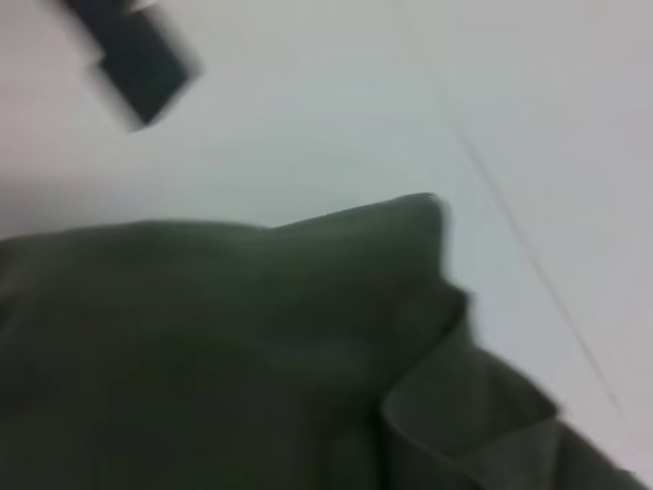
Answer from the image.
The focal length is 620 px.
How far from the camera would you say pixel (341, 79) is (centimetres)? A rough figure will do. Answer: 40
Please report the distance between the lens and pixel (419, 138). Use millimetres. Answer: 400
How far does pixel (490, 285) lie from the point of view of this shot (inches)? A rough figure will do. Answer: 14
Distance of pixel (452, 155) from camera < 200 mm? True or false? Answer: False
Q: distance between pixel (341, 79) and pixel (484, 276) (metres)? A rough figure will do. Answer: 0.16
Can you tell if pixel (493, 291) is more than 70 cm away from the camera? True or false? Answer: False
